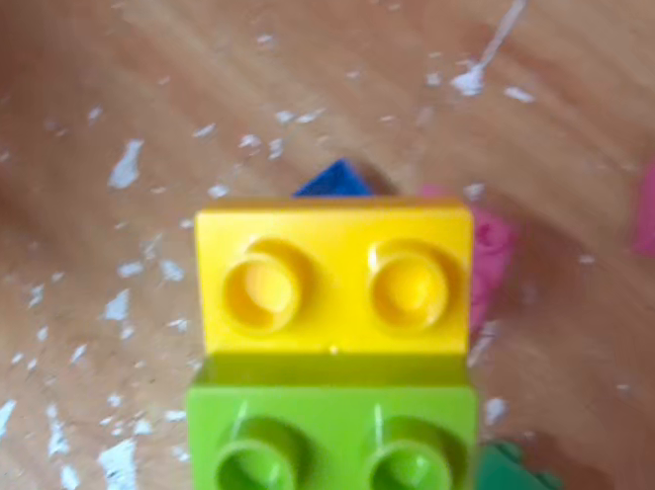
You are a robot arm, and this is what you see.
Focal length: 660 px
Q1. Estimate the camera's range to the green brick near (330,444). Report lengths in metres. Tell me briefly.
A1. Looks like 0.076 m.

Q2. I need the length of the yellow brick near (324,275). Report lengths in metres. Tell me briefly.
A2. Roughly 0.032 m at its longest.

Q3. Find the real distance, not the image one, between the green brick near (330,444) and the yellow brick near (324,275). Report lengths in metres. Tell me briefly.
A3. About 0.018 m.

